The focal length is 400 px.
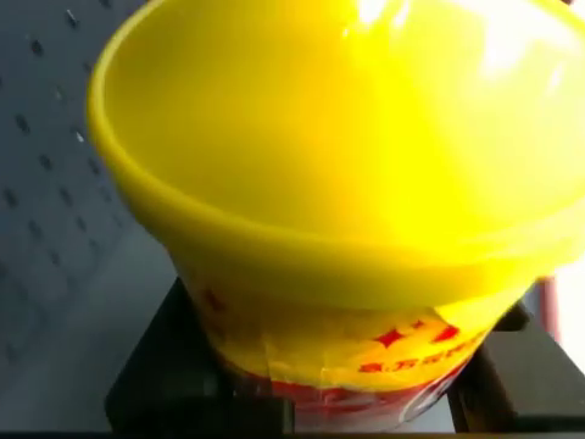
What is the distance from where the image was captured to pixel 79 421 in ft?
0.703

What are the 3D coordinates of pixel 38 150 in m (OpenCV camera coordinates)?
(-0.133, -0.036, 0.211)

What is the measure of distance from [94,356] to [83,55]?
0.170 metres

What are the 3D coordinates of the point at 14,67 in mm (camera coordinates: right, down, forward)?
(-128, -70, 186)

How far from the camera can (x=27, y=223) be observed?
21.5 centimetres

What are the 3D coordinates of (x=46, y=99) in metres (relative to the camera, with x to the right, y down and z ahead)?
(-0.126, -0.061, 0.207)

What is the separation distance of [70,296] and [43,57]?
0.142 metres

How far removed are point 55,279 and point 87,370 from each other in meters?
0.057

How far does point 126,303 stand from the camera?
256 mm

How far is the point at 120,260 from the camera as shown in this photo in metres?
0.277

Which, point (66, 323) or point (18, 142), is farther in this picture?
point (66, 323)

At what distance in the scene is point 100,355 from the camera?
0.236 meters

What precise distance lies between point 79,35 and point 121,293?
15.2 centimetres

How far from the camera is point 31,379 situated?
8.91 inches

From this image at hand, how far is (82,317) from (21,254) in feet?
0.184

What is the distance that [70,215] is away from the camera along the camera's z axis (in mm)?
243

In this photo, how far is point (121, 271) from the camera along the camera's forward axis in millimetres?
271

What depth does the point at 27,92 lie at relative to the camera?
0.196 meters

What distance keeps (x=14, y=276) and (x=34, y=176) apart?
0.055m
